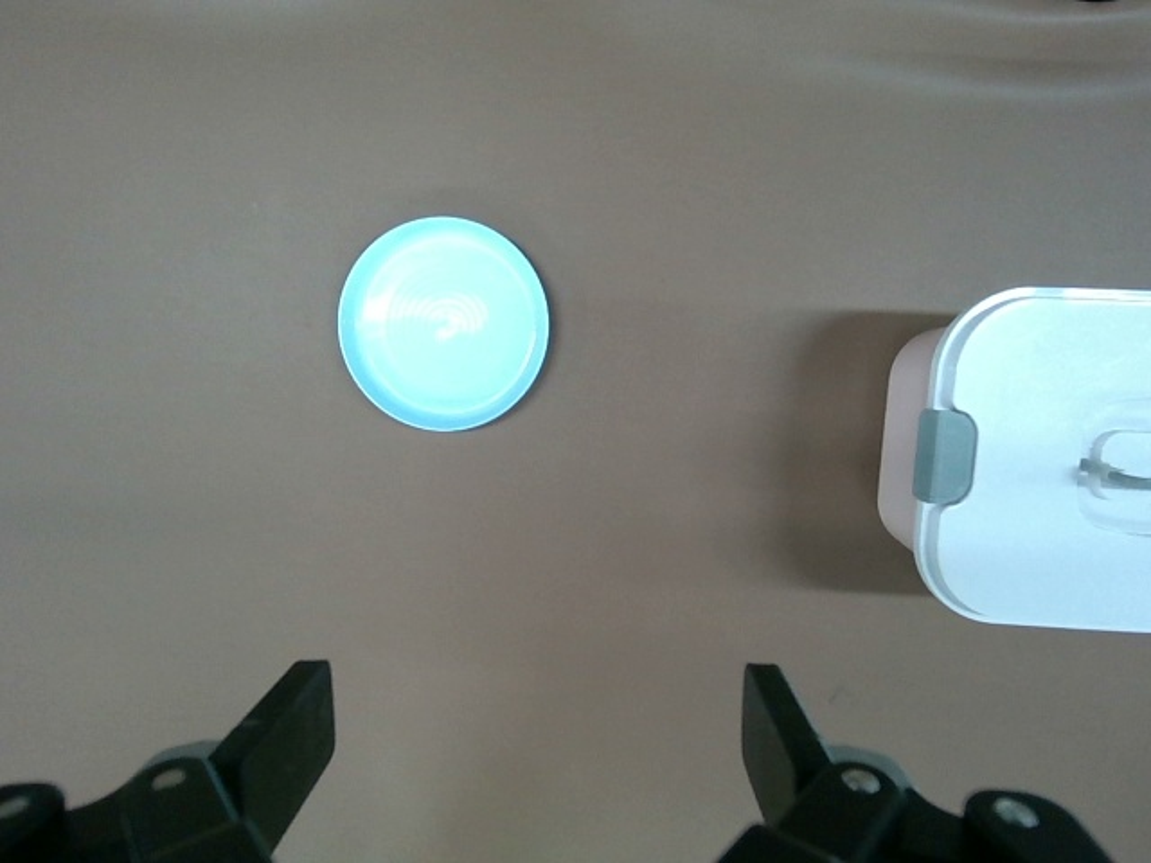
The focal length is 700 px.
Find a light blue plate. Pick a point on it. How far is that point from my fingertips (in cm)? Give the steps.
Where the fingertips would meet: pixel (537, 702), depth ≈ 16.4 cm
Light blue plate: pixel (441, 304), depth ≈ 61.6 cm
Ahead = object depth − fingertip depth = 61.6 − 16.4 = 45.2 cm
Right of the fingertips ≈ -11.3 cm
Down from the fingertips ≈ -18.1 cm
Distance = √(ahead² + right² + down²) = √(45.2² + (-11.3)² + (-18.1)²) = 50.0 cm
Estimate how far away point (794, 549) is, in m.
0.647
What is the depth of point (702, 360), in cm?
62.8
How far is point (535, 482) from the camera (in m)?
0.642
